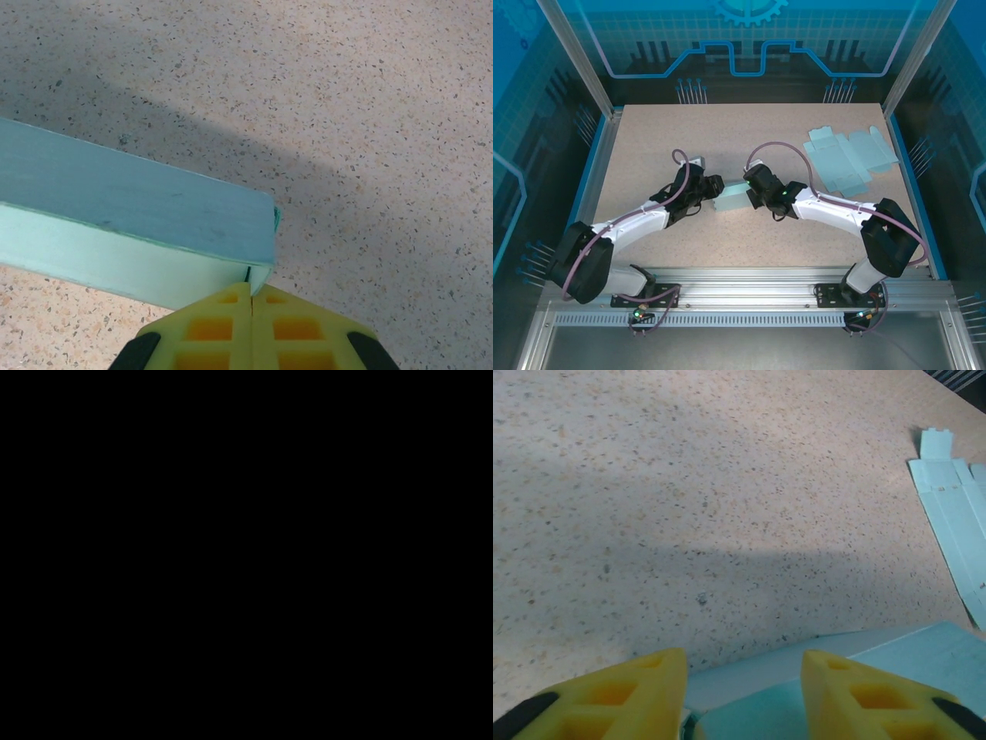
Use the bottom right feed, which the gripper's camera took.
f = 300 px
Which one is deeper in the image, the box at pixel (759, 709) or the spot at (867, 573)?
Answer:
the spot at (867, 573)
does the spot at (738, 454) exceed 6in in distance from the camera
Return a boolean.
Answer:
true
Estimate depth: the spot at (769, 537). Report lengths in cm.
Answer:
25.0cm
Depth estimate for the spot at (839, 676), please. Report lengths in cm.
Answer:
7.2cm
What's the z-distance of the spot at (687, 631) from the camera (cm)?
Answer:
19.5cm
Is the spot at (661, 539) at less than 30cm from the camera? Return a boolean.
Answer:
true
